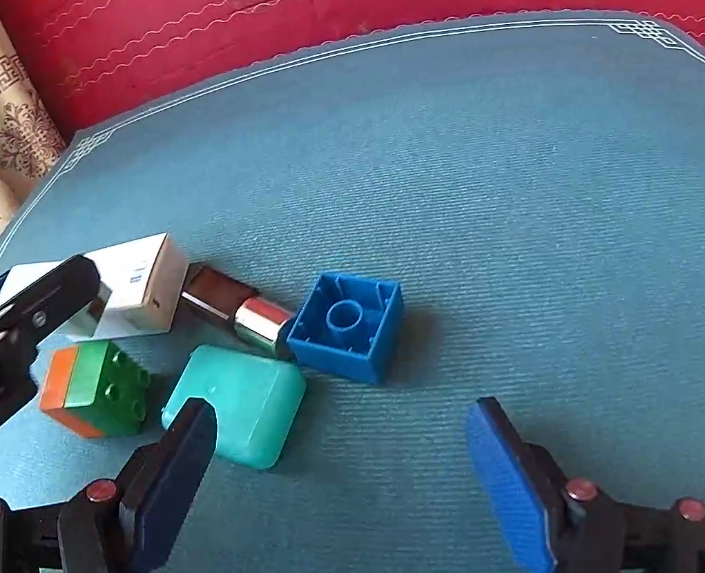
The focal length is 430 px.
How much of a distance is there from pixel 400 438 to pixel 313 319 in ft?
0.168

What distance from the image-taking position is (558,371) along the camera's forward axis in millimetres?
133

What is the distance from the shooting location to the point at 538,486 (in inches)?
2.92

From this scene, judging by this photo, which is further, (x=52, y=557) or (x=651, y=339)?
(x=651, y=339)

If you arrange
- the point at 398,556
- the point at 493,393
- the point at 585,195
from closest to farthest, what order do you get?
the point at 398,556 → the point at 493,393 → the point at 585,195

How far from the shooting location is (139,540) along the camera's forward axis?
2.41 inches

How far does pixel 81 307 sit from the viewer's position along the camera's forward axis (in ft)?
0.437

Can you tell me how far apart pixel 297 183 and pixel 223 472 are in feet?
0.540

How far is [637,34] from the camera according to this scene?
29.8 centimetres

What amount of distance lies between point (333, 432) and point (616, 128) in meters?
0.233

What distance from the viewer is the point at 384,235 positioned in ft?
0.644

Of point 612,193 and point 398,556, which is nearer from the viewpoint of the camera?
point 398,556

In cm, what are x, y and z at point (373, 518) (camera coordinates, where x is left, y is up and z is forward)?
(-0.7, -7.2, 11.8)

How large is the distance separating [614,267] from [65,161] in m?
0.566

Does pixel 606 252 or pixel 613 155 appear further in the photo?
pixel 613 155

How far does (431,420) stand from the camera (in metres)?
0.135

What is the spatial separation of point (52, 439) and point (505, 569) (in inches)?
8.19

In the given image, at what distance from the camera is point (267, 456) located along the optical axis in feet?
0.431

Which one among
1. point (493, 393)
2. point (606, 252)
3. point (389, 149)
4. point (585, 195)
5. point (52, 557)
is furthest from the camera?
point (389, 149)

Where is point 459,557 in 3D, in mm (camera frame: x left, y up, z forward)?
(-32, -79, 104)

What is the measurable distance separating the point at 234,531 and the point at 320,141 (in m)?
0.230

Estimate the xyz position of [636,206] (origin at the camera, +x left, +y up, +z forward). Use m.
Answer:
(-0.136, 0.039, 0.168)

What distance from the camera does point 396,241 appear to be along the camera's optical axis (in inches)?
7.53
